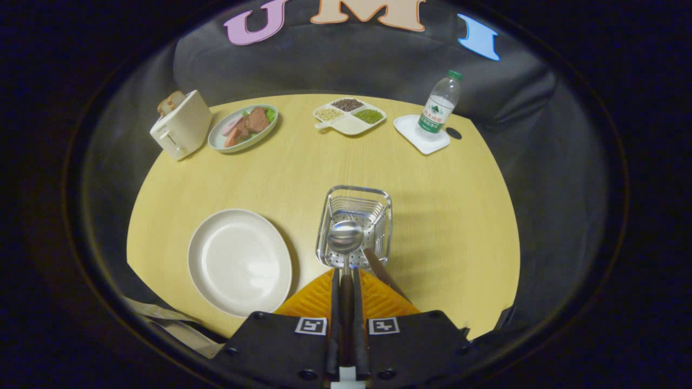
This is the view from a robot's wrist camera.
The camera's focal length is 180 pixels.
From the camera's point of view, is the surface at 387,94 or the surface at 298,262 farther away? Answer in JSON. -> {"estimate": "surface at 387,94"}
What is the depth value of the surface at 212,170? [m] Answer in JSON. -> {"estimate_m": 0.337}
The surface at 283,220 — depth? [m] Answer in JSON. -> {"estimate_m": 0.297}
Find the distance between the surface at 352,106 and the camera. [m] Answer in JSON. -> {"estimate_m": 0.433}
